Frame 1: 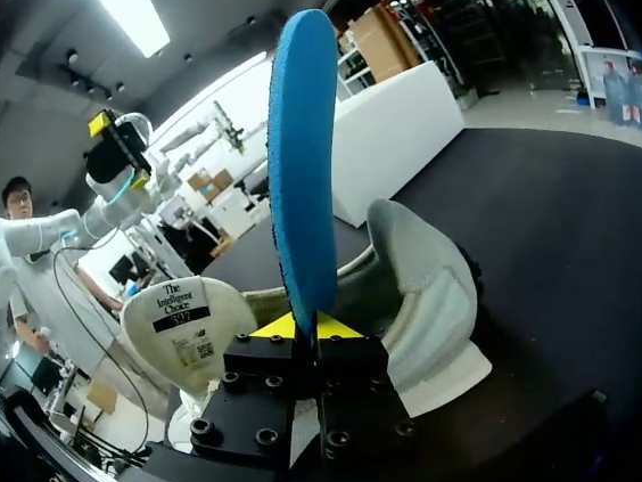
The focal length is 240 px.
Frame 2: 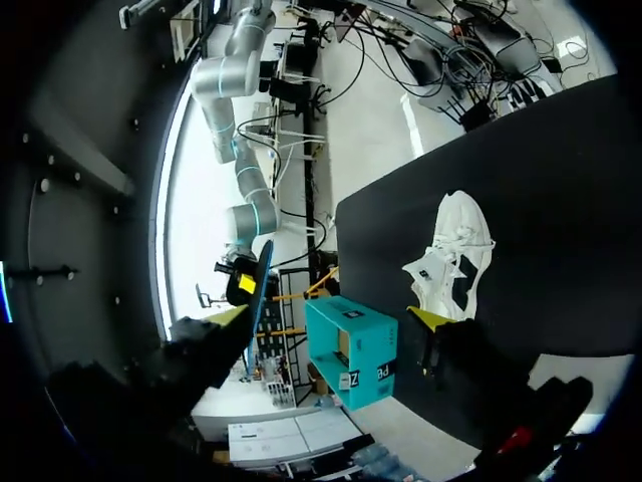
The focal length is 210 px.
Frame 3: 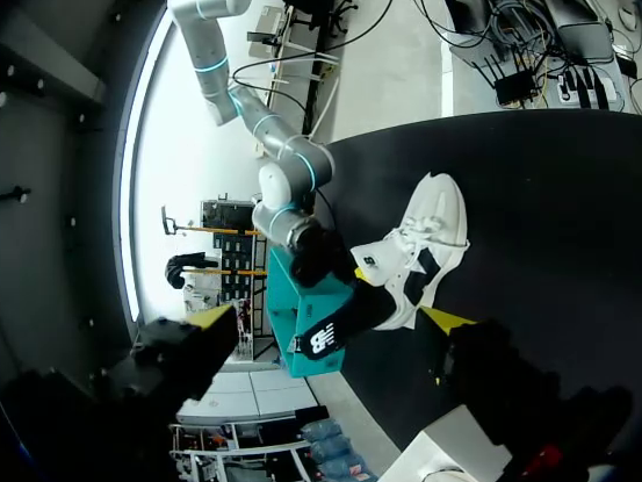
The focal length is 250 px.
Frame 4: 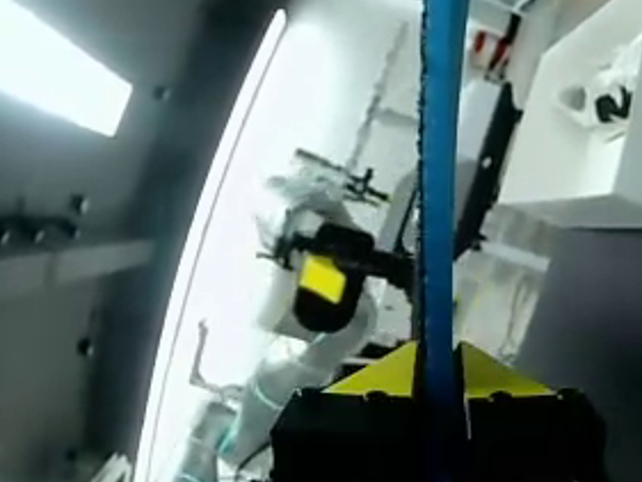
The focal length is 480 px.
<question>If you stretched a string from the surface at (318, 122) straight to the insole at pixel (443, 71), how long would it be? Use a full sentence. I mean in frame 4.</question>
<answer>The distance from the surface at (318, 122) to the insole at pixel (443, 71) is 16 feet.</answer>
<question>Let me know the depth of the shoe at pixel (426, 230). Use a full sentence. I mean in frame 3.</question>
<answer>In camera coordinates, the shoe at pixel (426, 230) has a depth of 1 foot.</answer>
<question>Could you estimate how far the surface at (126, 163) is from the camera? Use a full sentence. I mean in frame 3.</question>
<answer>The distance between the lens and the surface at (126, 163) is 7 feet.</answer>
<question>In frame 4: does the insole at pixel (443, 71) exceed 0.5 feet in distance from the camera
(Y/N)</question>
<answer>N</answer>
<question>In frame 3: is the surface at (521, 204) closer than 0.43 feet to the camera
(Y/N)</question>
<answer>N</answer>
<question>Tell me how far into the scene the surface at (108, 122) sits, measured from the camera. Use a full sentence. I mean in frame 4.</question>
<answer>The surface at (108, 122) sits 8 feet from the camera.</answer>
